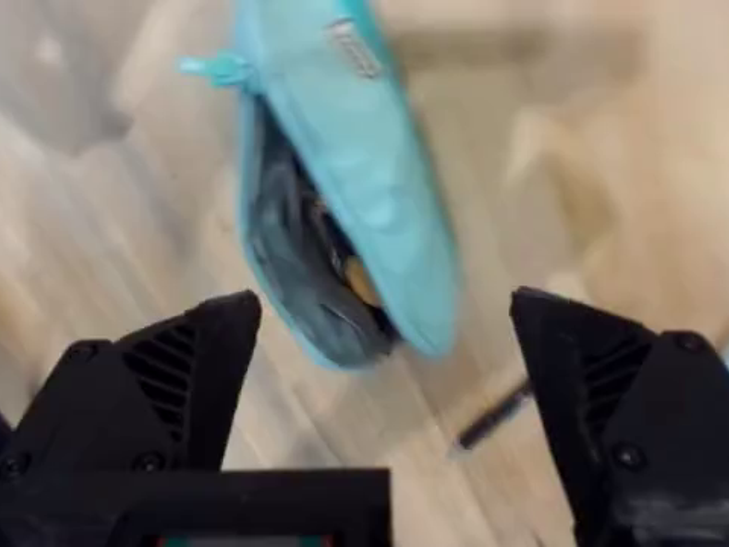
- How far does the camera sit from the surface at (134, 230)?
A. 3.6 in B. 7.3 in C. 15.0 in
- C
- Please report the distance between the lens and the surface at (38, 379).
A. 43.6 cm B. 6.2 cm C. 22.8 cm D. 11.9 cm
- A
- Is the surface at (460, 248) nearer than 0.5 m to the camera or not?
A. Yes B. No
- A
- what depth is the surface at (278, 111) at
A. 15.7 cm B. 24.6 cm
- B
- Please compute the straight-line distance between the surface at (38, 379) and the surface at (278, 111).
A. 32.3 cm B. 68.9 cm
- A
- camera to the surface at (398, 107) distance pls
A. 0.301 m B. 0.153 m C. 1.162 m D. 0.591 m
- A
